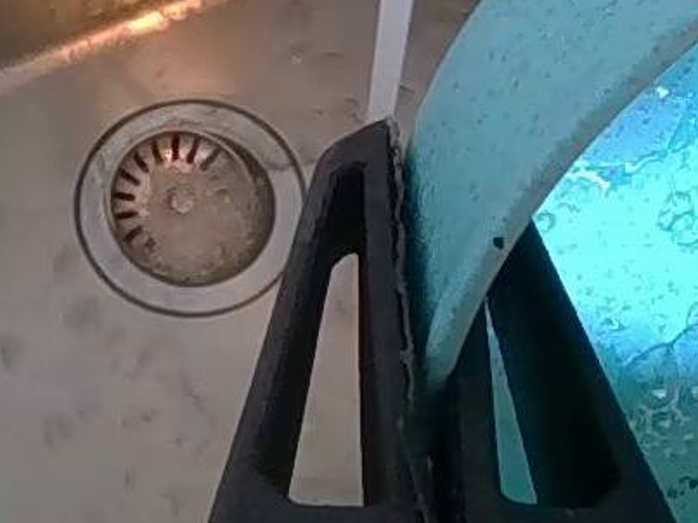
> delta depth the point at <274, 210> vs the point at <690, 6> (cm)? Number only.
50.5
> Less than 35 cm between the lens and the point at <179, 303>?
no
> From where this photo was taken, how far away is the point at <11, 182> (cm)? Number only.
56.5
